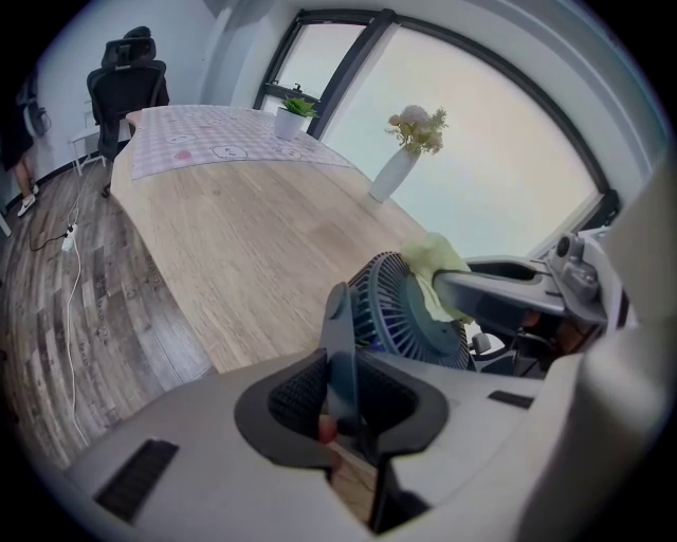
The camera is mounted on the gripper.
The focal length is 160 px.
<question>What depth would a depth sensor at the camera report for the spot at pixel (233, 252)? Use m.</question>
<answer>0.163 m</answer>
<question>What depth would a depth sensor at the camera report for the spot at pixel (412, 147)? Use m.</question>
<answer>0.360 m</answer>
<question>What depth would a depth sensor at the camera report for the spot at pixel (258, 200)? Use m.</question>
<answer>0.229 m</answer>
